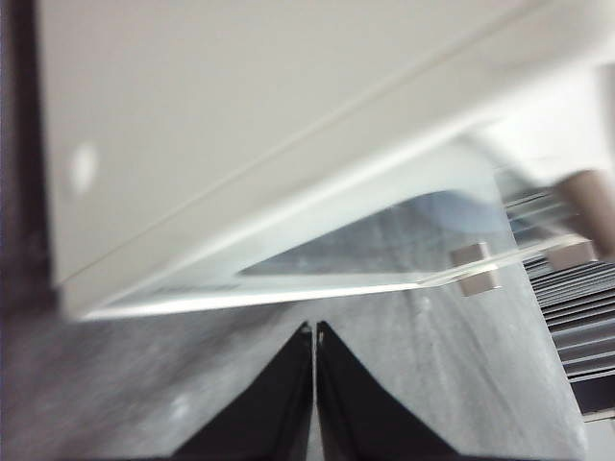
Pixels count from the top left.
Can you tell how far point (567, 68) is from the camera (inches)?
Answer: 3.0 in.
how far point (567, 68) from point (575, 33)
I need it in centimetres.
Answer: 0.6 cm.
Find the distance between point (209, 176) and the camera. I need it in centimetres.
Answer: 11.7 cm.
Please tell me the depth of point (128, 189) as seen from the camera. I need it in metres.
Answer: 0.137 m.
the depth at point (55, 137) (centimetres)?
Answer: 16.7 cm.
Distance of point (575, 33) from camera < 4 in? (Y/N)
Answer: Y.
